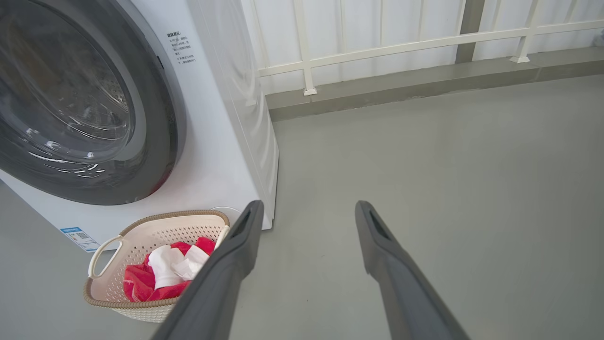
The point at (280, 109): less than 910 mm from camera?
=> nope
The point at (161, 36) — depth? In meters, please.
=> 0.380
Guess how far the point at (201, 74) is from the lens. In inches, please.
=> 16.5
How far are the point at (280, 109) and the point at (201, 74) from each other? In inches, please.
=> 38.2
